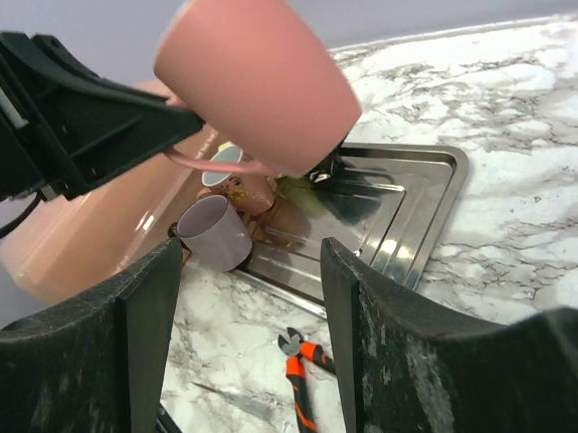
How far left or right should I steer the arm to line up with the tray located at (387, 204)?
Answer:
Right 16.6 centimeters.
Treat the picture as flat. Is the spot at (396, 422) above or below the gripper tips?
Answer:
Below.
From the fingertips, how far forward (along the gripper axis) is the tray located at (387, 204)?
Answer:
About 23.7 centimeters.
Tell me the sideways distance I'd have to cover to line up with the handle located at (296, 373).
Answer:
Right 4.0 centimeters.
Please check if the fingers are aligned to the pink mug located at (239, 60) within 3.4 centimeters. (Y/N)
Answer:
Y.
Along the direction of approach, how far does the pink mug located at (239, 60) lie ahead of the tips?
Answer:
About 9.7 centimeters.
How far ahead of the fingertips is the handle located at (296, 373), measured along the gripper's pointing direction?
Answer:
About 4.5 centimeters.
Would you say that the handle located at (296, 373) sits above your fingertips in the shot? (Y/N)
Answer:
N.
